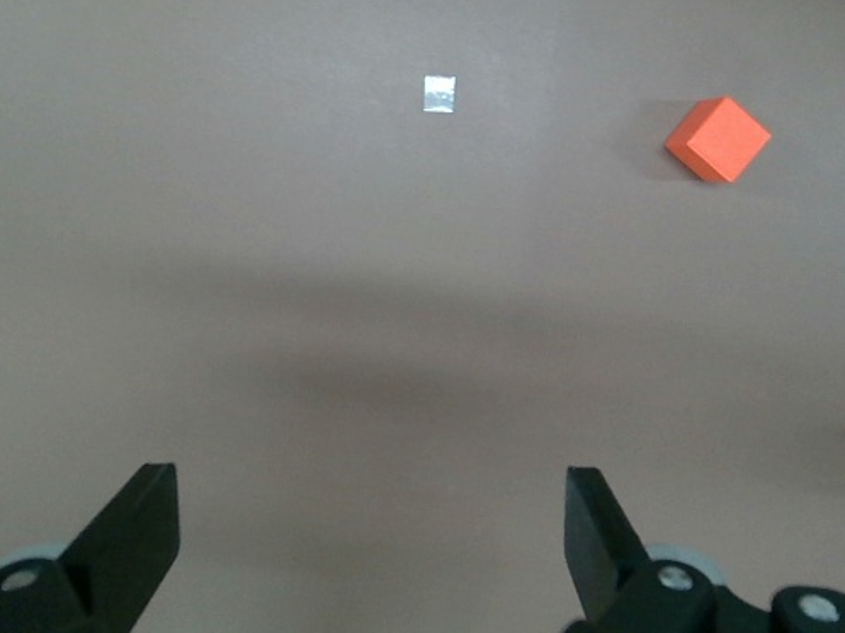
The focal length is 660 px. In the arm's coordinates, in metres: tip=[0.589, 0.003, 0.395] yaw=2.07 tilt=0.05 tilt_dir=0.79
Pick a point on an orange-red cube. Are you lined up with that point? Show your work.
Orange-red cube: at (718, 140)
Where the gripper would land: (397, 242)
Offset right in the image ≈ 0.253 m
Offset up in the image ≈ 0.082 m
Image right, in the arm's axes = (cos(yaw), sin(yaw)) = (cos(2.07), sin(2.07)) = (-0.479, 0.878)
Image up, in the arm's axes = (-sin(yaw), cos(yaw)) = (-0.878, -0.479)
Move = offset right * image right + offset up * image up = 0.253 * (-0.479, 0.878) + 0.082 * (-0.878, -0.479) = (-0.193, 0.183) m
New position = tip + move = (0.589, 0.003) + (-0.193, 0.183) = (0.396, 0.186) m
Distance to move = sqrt((-0.193)^2 + 0.183^2) = 0.266 m
Lined up (within 0.02 m)? 0.266 >= 0.02, so no
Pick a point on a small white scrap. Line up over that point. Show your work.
Small white scrap: at (437, 87)
Where the gripper would land: (397, 242)
Offset right in the image ≈ 0.037 m
Offset up in the image ≈ 0.130 m
Image right, in the arm's axes = (cos(yaw), sin(yaw)) = (cos(2.07), sin(2.07)) = (-0.479, 0.878)
Image up, in the arm's axes = (-sin(yaw), cos(yaw)) = (-0.878, -0.479)
Move = offset right * image right + offset up * image up = 0.037 * (-0.479, 0.878) + 0.130 * (-0.878, -0.479) = (-0.132, -0.030) m
New position = tip + move = (0.589, 0.003) + (-0.132, -0.030) = (0.457, -0.027) m
Distance to move = sqrt((-0.132)^2 + (-0.030)^2) = 0.135 m
Lined up before moving (within 0.02 m)? 0.135 >= 0.02, so no
